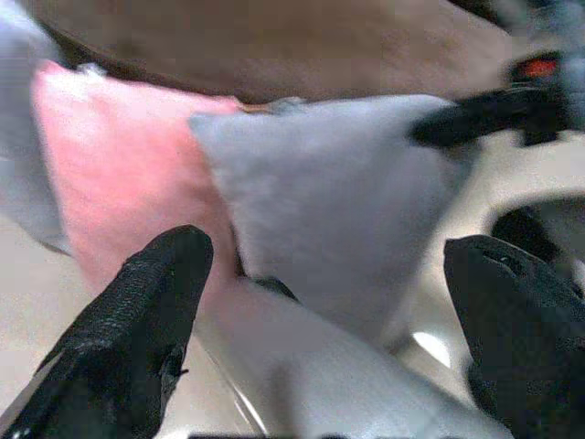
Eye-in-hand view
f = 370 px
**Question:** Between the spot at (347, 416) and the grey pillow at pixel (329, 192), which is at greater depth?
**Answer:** grey pillow at pixel (329, 192)

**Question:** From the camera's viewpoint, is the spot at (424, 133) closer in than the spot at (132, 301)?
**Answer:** No

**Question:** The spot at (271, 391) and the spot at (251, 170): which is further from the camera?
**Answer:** spot at (251, 170)

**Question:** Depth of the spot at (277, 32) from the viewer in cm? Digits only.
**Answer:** 41.4

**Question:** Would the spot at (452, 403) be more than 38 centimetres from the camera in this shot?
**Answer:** No

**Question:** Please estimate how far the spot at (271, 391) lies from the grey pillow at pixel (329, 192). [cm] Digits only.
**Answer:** 21.5

